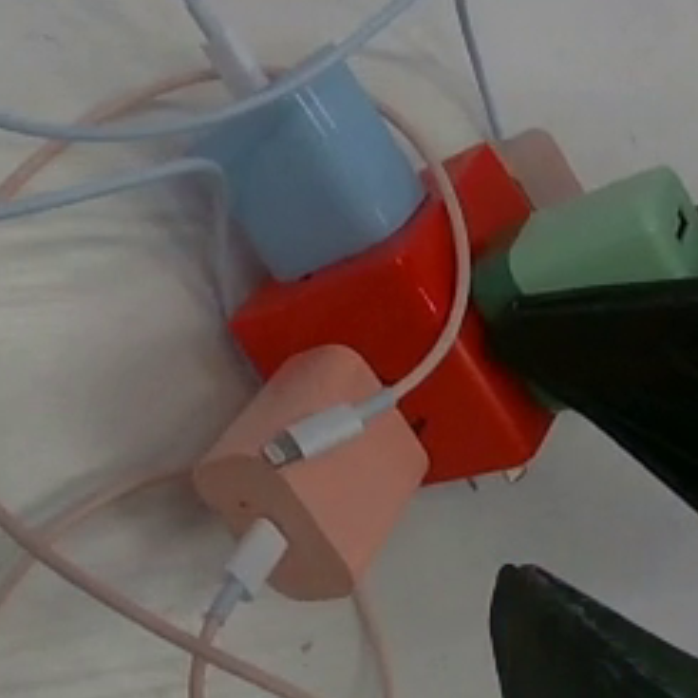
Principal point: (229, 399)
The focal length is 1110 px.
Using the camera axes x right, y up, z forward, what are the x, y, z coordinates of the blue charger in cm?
2.0, 4.9, 24.8
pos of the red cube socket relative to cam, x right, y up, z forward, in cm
3.2, 2.1, 24.4
